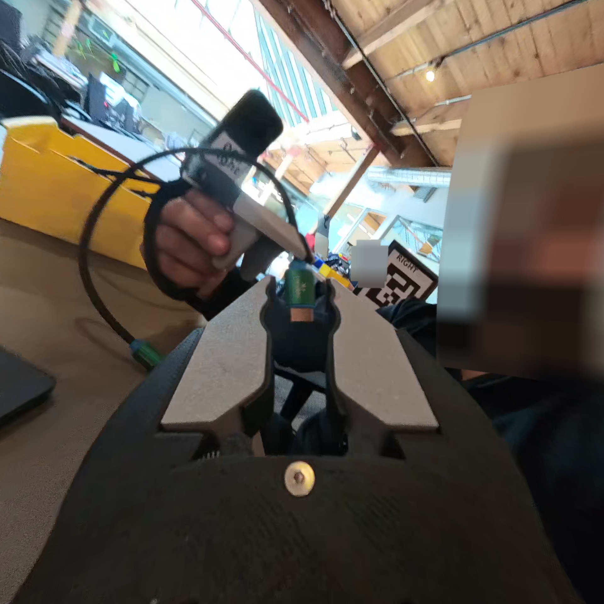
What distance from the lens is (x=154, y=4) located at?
430.6 centimetres

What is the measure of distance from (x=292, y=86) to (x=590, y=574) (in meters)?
6.387

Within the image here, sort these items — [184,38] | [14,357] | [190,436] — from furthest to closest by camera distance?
[184,38], [14,357], [190,436]

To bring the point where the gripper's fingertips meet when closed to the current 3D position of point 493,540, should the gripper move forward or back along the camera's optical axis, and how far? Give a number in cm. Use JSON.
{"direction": "back", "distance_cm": 11.0}

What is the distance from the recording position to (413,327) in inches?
15.72

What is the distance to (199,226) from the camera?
192 millimetres

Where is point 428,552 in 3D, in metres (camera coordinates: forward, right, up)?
(0.041, 0.021, -0.041)

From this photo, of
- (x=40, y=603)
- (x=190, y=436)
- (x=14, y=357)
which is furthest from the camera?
(x=14, y=357)

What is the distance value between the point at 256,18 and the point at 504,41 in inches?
157.73

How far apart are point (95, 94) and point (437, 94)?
398.4 centimetres

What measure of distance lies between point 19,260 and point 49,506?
9.85 inches

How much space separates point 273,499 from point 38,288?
31.9 cm

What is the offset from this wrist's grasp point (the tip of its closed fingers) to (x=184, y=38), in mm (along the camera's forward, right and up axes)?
(4346, -2086, 4669)

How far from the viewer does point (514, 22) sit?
7.159ft

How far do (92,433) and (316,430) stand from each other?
12.74 inches

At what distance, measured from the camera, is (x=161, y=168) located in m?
1.874

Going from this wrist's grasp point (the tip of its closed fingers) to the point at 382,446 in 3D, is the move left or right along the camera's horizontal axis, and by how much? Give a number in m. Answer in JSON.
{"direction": "right", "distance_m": 0.021}

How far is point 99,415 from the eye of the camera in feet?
0.594

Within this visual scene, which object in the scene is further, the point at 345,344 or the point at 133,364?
the point at 133,364

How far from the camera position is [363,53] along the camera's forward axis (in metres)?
2.952

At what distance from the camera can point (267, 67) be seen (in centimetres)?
450.7

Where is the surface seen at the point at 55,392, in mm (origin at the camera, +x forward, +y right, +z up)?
(176, -172, -63)

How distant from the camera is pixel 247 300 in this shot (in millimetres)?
110

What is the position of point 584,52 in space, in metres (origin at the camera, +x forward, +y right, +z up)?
(2.056, 2.293, 2.023)

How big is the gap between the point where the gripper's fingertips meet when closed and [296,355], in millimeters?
310
